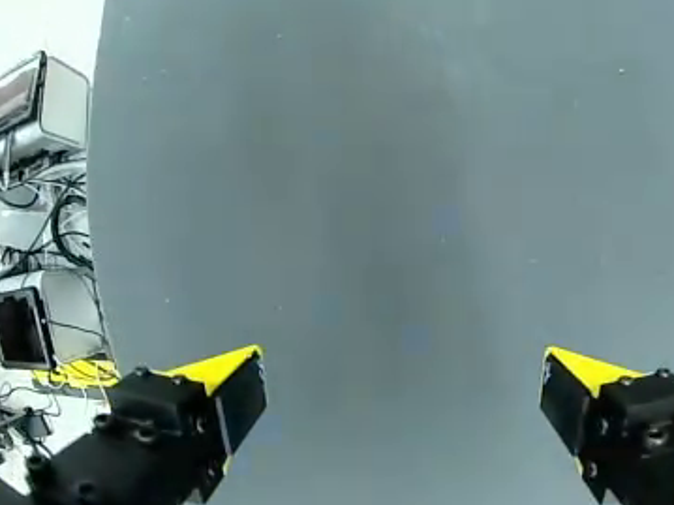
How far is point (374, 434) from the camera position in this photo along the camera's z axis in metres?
0.248

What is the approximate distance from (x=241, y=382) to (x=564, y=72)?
275 millimetres

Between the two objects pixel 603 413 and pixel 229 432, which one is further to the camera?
pixel 229 432

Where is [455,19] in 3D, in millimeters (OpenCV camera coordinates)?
(79, -161, 230)

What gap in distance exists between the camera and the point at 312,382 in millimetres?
249

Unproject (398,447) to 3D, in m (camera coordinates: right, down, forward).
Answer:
(0.038, 0.136, 0.247)

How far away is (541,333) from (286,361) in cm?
16.9

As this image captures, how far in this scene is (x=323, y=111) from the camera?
9.48 inches

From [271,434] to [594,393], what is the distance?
231mm

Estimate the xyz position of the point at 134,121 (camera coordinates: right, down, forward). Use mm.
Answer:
(-154, -90, 253)

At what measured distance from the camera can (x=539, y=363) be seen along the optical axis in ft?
0.776

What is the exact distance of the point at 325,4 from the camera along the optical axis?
23.7 centimetres

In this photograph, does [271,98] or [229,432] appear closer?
[229,432]

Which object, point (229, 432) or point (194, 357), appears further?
point (194, 357)

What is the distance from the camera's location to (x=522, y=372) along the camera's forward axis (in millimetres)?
238

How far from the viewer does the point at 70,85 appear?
85.4 cm

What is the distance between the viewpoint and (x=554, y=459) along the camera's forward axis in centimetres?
23.9

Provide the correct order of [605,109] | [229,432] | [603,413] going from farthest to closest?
1. [605,109]
2. [229,432]
3. [603,413]

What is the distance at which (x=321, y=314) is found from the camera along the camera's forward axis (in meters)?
0.246

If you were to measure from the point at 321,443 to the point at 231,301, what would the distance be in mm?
114

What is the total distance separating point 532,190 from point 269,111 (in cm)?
18.0

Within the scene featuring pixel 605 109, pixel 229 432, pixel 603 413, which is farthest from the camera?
pixel 605 109

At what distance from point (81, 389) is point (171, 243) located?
126.1cm
